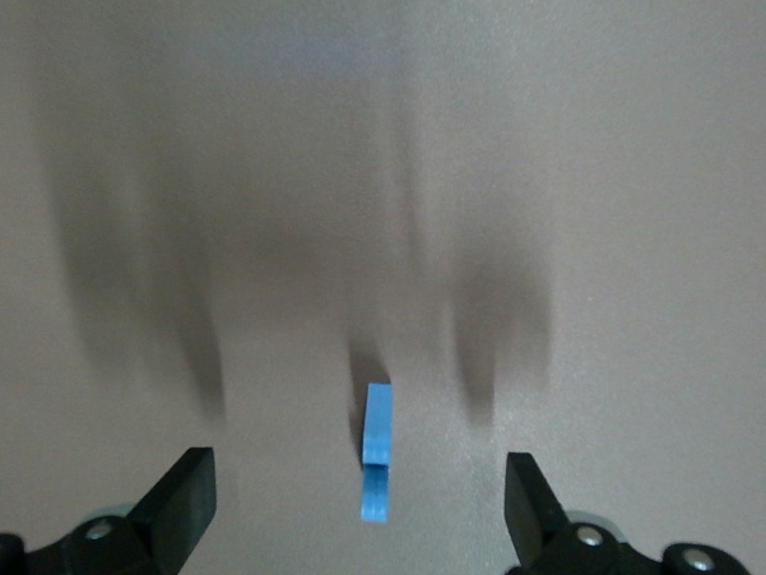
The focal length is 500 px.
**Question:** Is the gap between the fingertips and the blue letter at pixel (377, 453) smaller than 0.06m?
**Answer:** Yes

